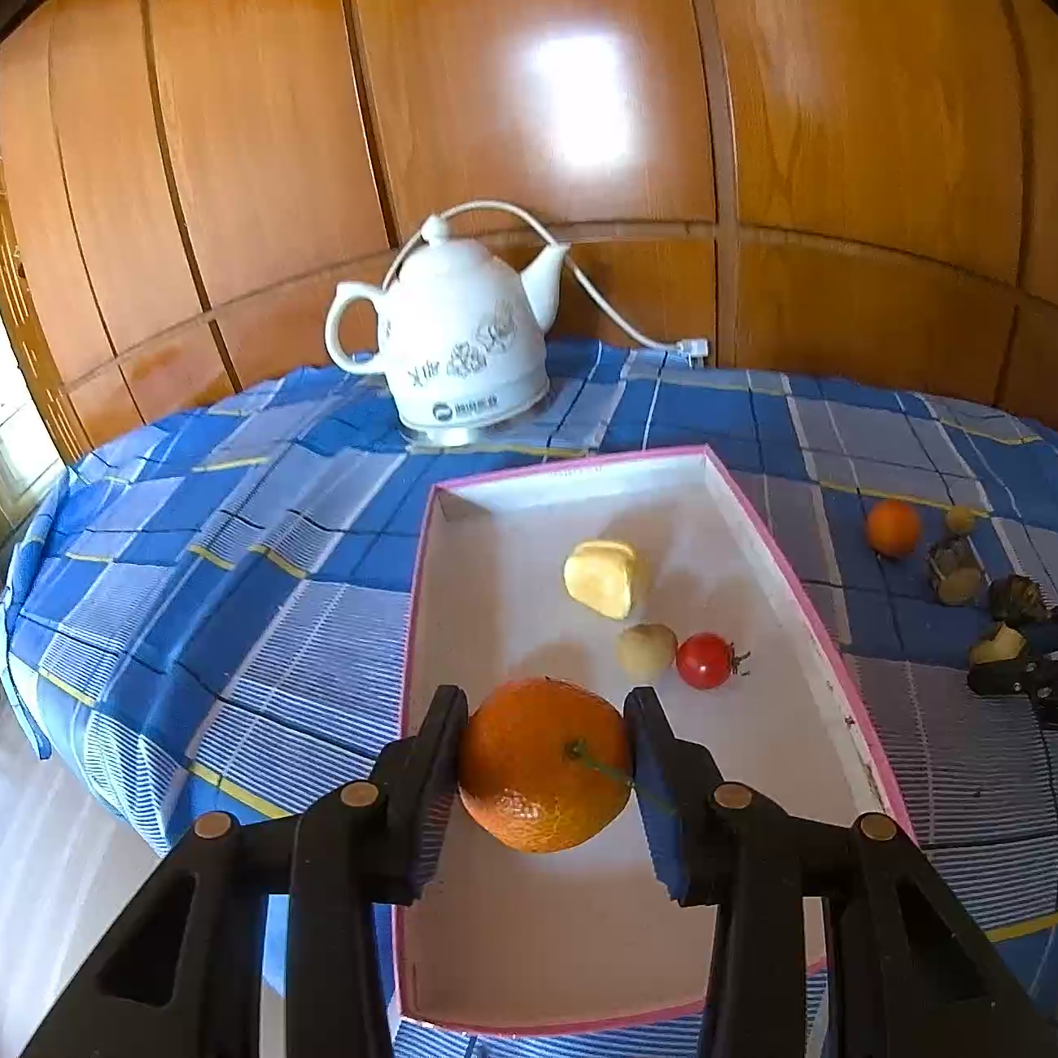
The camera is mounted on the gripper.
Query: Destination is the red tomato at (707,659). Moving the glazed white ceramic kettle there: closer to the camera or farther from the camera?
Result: Closer.
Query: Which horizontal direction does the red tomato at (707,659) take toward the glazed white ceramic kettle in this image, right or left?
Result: Left.
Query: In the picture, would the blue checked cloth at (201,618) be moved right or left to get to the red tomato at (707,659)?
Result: Right.
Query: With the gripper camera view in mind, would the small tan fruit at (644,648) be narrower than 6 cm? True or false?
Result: True.
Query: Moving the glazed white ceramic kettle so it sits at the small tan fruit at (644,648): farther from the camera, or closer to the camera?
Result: Closer.
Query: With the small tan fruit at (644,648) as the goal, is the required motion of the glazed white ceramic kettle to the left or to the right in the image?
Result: Right.
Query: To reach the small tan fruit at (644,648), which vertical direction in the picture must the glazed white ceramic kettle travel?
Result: Down.
